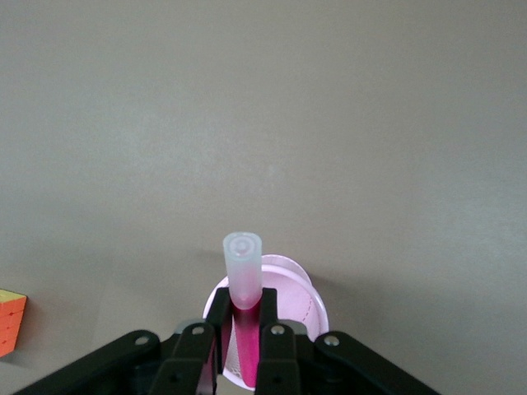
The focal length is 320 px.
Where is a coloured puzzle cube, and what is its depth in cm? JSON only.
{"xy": [15, 309], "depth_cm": 32.9}
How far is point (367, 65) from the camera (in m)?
0.330
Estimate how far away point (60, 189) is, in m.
0.346
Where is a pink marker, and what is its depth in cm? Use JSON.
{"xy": [242, 246], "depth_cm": 13.2}
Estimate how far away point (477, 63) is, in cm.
32.2
